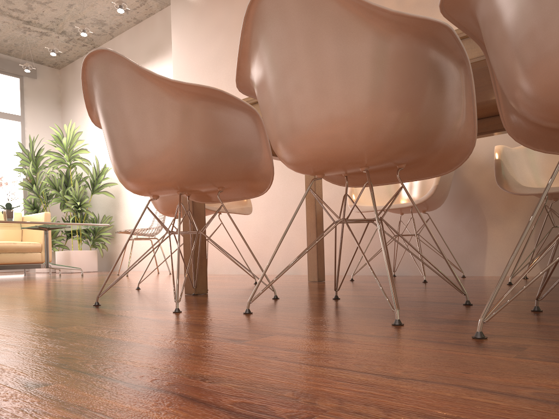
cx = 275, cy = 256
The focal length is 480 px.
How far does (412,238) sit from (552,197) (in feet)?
3.43

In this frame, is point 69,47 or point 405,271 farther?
point 69,47

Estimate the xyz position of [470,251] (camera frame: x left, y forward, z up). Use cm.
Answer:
(-124, 307, 3)

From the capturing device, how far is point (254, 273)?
4.31 meters

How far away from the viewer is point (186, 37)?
4.85m

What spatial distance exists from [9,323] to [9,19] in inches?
262

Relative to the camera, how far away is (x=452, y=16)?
1097 mm

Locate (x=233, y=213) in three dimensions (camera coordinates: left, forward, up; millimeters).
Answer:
(232, 2663, 239)

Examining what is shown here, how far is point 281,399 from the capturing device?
1.89 feet

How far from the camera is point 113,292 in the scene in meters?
2.54

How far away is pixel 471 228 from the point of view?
306 centimetres

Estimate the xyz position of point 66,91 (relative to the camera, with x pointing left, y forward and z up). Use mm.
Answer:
(3462, 7982, 2724)

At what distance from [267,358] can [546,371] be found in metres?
0.41

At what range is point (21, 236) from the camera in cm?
640

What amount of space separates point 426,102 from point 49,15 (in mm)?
6652

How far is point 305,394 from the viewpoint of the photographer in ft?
1.94

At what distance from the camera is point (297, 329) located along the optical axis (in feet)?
3.60

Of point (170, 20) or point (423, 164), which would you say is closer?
point (423, 164)

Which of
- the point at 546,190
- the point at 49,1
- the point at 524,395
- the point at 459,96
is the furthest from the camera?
the point at 49,1

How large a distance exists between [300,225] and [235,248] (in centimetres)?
79

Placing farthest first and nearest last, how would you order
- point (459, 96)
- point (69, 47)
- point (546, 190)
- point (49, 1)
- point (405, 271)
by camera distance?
point (69, 47) > point (49, 1) > point (405, 271) > point (459, 96) > point (546, 190)

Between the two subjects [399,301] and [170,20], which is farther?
[170,20]

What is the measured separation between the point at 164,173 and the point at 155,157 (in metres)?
0.06
